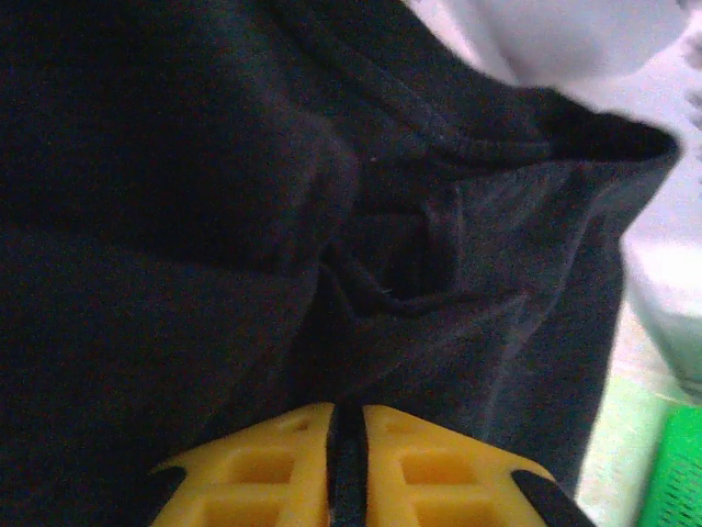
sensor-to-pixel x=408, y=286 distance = 4.8 inches
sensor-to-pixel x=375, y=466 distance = 2.6 inches
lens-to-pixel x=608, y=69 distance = 5.8 inches
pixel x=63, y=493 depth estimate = 2.6 inches
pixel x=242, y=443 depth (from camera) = 2.8 inches
